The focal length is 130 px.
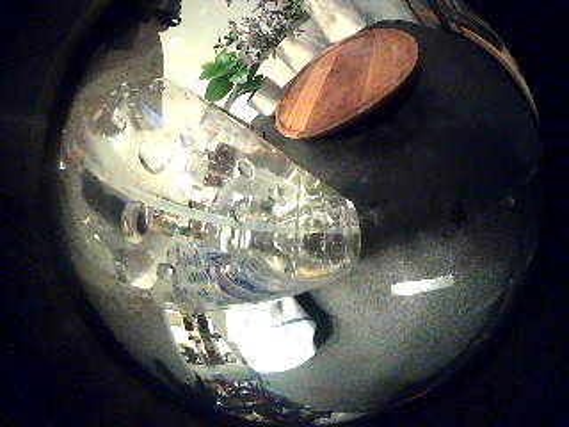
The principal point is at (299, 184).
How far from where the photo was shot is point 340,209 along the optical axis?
0.083m

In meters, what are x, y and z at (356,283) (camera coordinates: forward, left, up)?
(0.095, -0.048, -0.093)

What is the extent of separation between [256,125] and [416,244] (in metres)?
0.541

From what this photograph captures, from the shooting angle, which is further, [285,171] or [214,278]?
[285,171]

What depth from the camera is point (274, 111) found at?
332 mm

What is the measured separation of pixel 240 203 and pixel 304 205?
3.1 cm

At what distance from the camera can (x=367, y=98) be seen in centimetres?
10.9

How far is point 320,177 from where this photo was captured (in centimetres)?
16.9

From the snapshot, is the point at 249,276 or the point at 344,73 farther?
the point at 344,73

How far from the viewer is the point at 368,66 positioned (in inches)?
4.69

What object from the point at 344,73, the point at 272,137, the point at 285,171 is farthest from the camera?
the point at 272,137

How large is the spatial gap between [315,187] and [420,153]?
0.104 meters

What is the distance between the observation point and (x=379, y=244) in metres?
0.096

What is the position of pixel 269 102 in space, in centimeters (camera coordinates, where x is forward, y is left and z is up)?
(30.5, 8.6, 20.1)

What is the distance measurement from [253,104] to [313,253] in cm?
36.5

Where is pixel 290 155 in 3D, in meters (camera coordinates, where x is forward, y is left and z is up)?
(0.235, 0.022, 0.044)

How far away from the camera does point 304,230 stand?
0.060 metres

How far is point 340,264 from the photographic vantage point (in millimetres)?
76

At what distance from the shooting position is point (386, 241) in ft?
0.305

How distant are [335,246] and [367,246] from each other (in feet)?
0.173

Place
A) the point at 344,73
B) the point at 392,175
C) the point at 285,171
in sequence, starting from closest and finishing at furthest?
the point at 285,171 < the point at 392,175 < the point at 344,73

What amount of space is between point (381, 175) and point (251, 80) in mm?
309

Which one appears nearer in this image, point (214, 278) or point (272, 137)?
point (214, 278)
